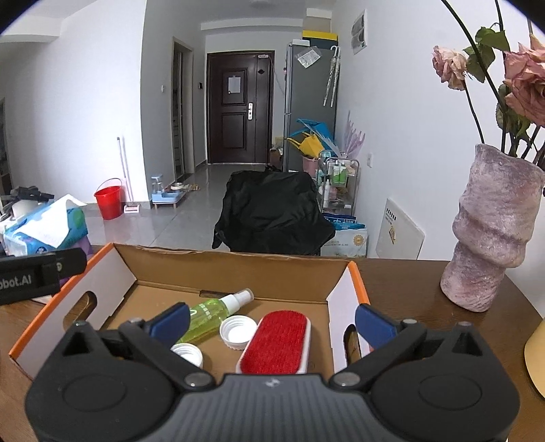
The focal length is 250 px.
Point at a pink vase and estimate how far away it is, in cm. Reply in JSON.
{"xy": [470, 272], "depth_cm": 29.1}
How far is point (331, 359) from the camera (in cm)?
25.1
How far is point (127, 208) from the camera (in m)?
2.455
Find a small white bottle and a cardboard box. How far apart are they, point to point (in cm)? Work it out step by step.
Small white bottle: pixel (328, 184), depth ≈ 178.0 cm
Cardboard box: pixel (125, 281), depth ≈ 31.8 cm
Difference across the image ≈ 78.3 cm
Depth difference = 178.0 - 31.8 = 146.2 cm
Total distance = sqrt(difference across the image^2 + depth difference^2) = sqrt(78.3^2 + 146.2^2) = 165.8 cm
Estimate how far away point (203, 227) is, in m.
2.207
